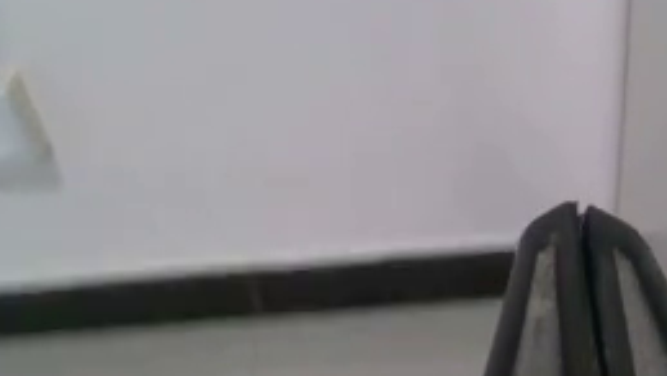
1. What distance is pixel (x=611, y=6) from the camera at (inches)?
23.0in.
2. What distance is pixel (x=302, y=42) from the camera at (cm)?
62.0cm.
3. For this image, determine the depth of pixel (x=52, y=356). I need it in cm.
76.1cm.
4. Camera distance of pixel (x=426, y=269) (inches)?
27.7in.
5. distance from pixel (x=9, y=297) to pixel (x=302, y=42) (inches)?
13.0in.
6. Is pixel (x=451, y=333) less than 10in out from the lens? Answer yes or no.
No.
